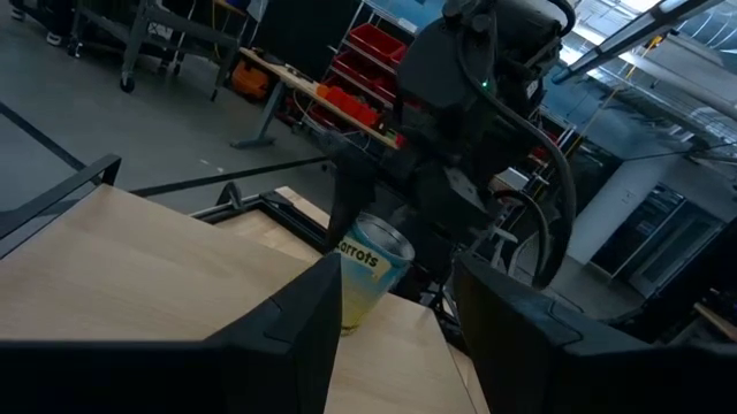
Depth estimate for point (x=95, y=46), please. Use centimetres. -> The camera is 343.8 centimetres from point (x=95, y=46).
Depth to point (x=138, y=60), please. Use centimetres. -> It's 389.0 centimetres away.
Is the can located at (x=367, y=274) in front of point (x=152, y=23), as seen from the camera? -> yes
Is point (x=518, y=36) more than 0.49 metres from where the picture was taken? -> no
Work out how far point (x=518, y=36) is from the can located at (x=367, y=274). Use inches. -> Just about 9.4 inches.
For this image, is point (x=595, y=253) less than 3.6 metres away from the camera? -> no
